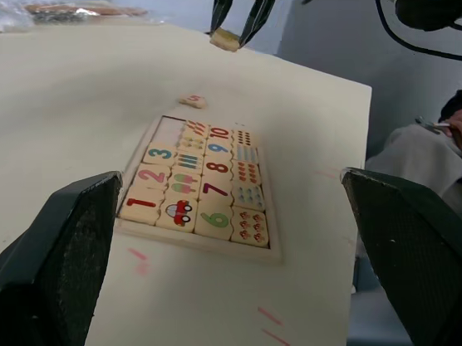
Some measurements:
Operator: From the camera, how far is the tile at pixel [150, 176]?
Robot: 0.278 m.
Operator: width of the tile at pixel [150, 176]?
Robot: 0.027 m.
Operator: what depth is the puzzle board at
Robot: 0.272 m.
